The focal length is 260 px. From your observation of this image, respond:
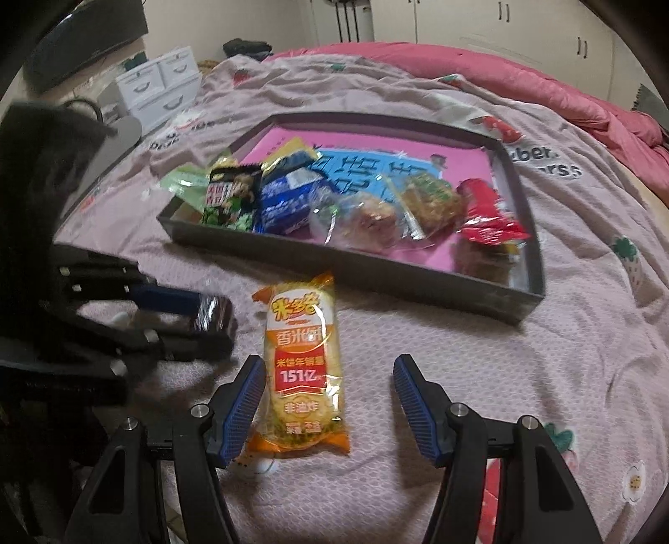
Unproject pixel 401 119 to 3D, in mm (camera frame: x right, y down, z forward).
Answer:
(85, -209, 252)

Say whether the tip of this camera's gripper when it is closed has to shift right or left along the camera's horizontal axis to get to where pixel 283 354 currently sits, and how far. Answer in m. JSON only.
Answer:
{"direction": "left", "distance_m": 0.025}

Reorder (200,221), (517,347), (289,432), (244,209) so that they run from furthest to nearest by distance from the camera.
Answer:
(200,221), (244,209), (517,347), (289,432)

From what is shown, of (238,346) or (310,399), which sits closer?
(310,399)

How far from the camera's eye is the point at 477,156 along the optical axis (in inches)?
9.04

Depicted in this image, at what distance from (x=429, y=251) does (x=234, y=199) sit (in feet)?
0.506

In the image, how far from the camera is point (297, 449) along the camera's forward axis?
103 millimetres

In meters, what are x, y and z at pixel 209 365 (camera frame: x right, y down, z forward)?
(-0.077, 0.045, 0.144)

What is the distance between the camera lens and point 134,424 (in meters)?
0.059

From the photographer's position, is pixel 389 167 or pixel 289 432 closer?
pixel 289 432

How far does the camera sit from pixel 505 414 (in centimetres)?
10.4

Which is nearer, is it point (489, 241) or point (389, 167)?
point (489, 241)

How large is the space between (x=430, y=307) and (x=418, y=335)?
2.1cm

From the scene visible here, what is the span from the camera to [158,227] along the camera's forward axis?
217mm

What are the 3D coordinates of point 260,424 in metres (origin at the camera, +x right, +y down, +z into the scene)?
(-0.035, 0.066, 0.113)

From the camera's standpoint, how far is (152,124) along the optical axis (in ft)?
2.930

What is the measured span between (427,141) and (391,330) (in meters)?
0.245

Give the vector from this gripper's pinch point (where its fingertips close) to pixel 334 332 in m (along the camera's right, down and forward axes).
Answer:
(0.001, -0.016, 0.003)

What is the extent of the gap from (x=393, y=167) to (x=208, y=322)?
0.217m

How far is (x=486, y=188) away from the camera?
14.0 cm

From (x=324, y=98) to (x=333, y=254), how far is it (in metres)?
0.390

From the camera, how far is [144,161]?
31.5 centimetres

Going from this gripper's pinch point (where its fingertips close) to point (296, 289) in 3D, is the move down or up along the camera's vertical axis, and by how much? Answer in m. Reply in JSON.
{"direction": "up", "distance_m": 0.038}

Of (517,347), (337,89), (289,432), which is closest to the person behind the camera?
(289,432)

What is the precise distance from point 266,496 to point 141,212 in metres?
0.322

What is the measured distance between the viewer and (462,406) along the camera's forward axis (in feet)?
0.244

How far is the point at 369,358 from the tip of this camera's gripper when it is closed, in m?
0.021
